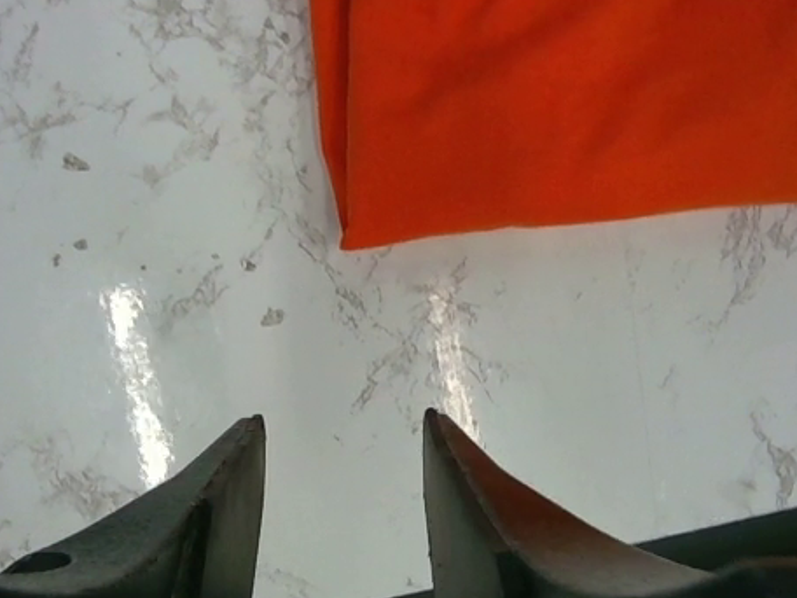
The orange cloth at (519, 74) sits 19.1 cm from the gripper's fingertips.
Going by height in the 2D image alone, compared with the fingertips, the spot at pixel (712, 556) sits lower.
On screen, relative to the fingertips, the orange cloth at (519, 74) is higher.
